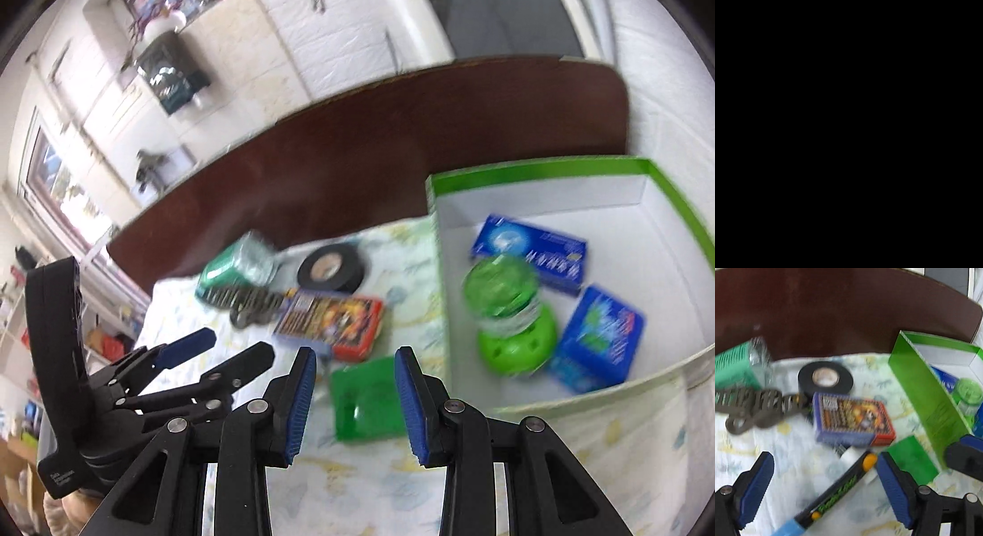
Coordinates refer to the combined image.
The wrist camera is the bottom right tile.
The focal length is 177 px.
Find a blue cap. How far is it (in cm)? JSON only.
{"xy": [784, 535], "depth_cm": 11.8}
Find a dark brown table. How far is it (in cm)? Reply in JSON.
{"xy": [798, 307], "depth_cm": 18.5}
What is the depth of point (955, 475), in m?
0.180
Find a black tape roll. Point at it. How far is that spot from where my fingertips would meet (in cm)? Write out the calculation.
Where the fingertips would meet: pixel (829, 456), depth ≈ 13.1 cm
Black tape roll: pixel (825, 379), depth ≈ 22.9 cm
Forward = object depth - fingertip depth = 22.9 - 13.1 = 9.8 cm
Right of the fingertips ≈ -0.5 cm
Down from the fingertips ≈ -7.5 cm
Total distance = √(forward² + right² + down²) = √(9.8² + (-0.5)² + (-7.5)²) = 12.4 cm
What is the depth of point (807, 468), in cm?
17.5
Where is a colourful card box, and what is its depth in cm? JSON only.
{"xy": [852, 422], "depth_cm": 18.1}
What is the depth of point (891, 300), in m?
0.201
